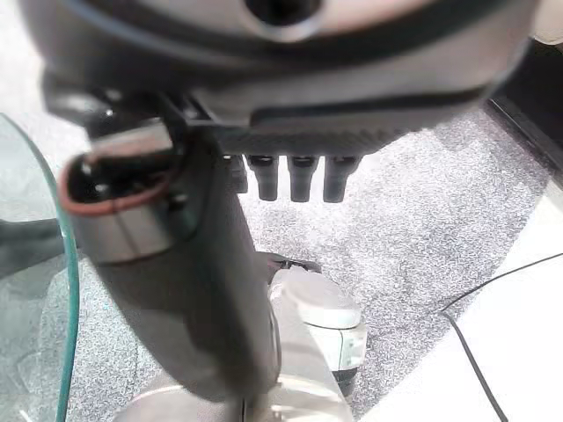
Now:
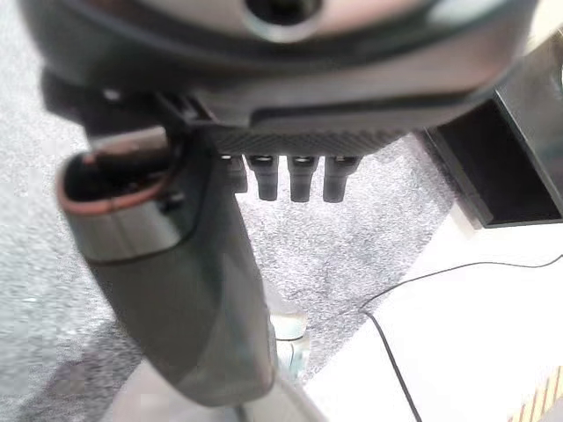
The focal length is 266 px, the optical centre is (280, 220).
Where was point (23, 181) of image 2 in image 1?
hidden
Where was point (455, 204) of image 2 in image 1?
[550, 182]
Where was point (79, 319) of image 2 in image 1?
hidden
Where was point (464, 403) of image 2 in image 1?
out of view
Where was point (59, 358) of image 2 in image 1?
hidden
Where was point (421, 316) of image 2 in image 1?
[524, 311]
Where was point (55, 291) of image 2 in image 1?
hidden
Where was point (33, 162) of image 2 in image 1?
hidden
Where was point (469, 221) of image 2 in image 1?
out of view
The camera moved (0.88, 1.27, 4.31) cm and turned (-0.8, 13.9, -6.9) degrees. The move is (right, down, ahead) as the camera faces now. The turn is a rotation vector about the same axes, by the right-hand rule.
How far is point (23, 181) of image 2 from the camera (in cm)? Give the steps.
Match in image 1: hidden, so can't triangulate
Depth ≈ 47.6 cm
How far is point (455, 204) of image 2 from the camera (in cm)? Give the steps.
Match in image 1: (550, 182)
Lens distortion: small
With the camera's turn undone = (550, 182) rotated by (0.8, -13.9, 6.9) degrees = (446, 209)
Disparity in x = 446 - 455 = -9 px, too small to triangulate
Depth ≈ 73.5 cm
